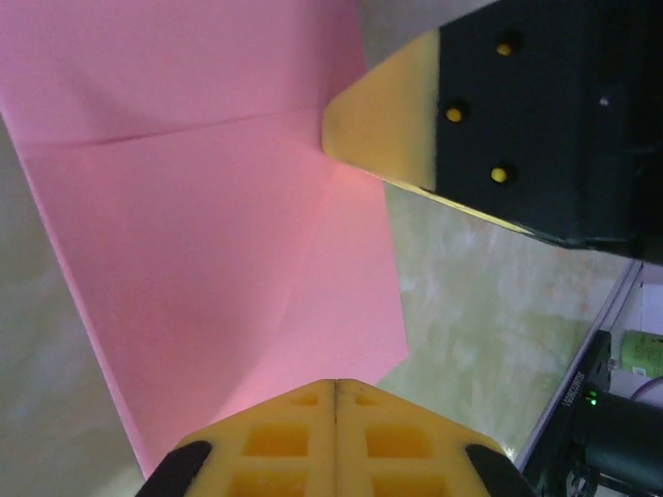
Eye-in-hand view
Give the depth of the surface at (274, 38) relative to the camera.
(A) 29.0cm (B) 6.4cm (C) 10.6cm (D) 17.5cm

C

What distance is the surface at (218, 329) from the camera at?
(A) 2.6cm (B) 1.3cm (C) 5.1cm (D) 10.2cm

D

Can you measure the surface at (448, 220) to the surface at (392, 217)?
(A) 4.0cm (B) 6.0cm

A

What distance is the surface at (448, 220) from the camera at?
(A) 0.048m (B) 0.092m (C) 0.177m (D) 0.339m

C

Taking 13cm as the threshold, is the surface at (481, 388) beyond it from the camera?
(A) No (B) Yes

B

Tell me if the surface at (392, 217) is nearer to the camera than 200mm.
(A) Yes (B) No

A

